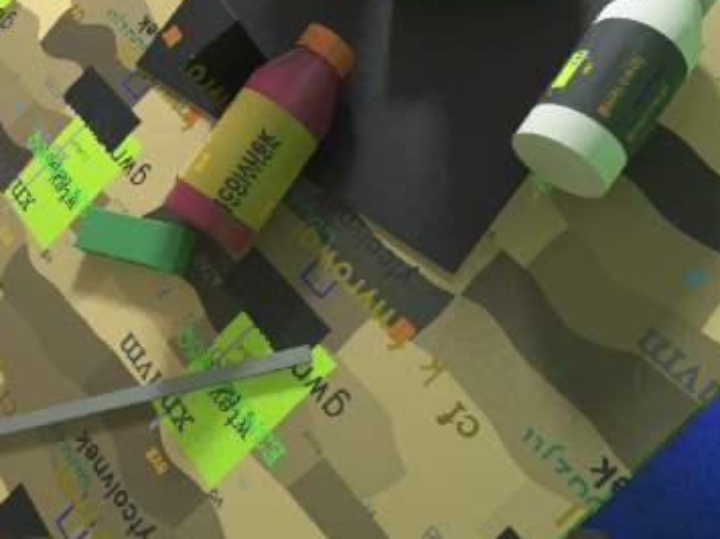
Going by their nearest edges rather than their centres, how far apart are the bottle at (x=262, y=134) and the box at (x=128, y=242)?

5 millimeters

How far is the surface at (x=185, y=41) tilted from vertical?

90°

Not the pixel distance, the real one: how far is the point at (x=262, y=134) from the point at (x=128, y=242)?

113 millimeters

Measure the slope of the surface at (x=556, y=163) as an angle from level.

90°

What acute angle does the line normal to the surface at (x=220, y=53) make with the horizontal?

0°

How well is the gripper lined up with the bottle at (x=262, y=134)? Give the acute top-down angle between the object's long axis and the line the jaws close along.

52°

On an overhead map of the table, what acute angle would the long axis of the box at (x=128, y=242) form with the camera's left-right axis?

17°

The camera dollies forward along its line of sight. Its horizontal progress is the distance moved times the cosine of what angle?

66°

